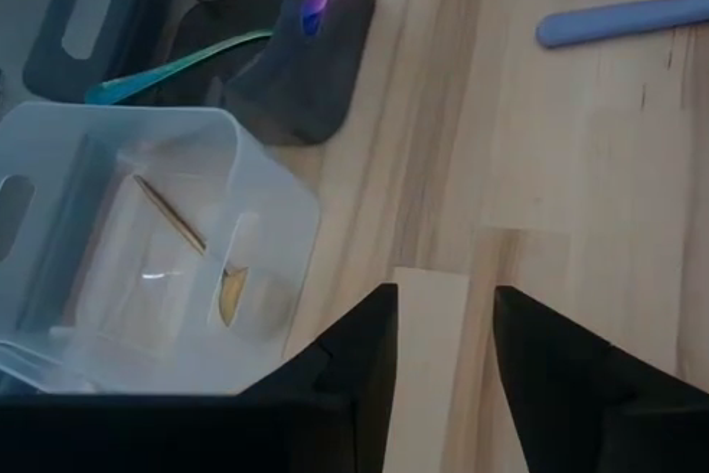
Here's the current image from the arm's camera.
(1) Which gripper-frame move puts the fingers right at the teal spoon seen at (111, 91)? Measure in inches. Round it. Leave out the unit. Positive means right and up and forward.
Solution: -8, 1, 9
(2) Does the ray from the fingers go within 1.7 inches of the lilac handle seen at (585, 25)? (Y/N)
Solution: N
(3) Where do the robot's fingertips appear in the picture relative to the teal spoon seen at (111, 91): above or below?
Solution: below
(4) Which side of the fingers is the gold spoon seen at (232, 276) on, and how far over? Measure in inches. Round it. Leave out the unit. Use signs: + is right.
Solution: -4
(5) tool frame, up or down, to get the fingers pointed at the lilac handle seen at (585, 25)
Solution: up
